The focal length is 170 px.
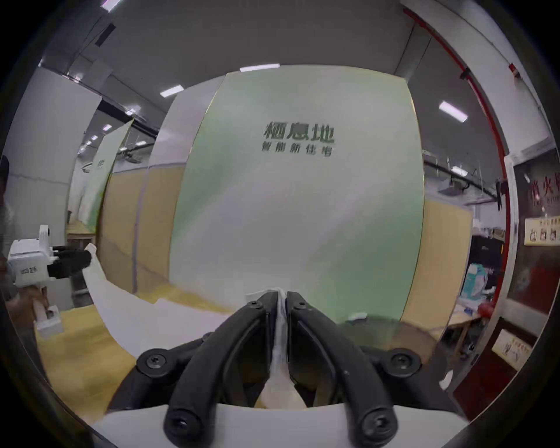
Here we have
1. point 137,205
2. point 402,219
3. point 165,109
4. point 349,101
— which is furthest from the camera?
point 165,109

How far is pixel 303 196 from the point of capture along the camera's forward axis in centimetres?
62.2

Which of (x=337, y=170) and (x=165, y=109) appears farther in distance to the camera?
(x=165, y=109)

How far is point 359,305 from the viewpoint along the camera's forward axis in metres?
0.545

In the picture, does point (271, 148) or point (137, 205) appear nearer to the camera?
point (271, 148)

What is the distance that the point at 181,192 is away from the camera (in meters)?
0.757

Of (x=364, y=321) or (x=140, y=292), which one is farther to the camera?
(x=140, y=292)

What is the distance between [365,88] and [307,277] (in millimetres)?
949

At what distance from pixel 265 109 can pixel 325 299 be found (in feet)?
2.925

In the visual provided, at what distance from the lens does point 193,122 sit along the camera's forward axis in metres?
0.798

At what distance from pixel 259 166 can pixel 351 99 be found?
1.847 ft

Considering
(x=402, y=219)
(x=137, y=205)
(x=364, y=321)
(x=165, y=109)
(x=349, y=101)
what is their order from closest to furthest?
(x=364, y=321)
(x=402, y=219)
(x=349, y=101)
(x=137, y=205)
(x=165, y=109)

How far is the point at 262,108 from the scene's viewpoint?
0.694m

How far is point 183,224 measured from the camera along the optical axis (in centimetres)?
74.0

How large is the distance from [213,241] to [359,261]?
0.607m

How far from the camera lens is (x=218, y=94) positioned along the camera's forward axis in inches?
30.42

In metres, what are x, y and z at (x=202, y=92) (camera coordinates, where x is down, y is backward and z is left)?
(-0.902, -0.819, 0.531)

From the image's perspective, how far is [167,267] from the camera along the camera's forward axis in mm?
758

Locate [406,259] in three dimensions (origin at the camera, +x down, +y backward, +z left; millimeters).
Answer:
(134, -514, -490)

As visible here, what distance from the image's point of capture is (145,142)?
4.380 metres

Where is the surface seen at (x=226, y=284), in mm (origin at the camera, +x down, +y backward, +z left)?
(261, -671, 235)

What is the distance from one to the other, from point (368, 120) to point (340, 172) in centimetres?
30.8

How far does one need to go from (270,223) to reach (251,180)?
0.201 m
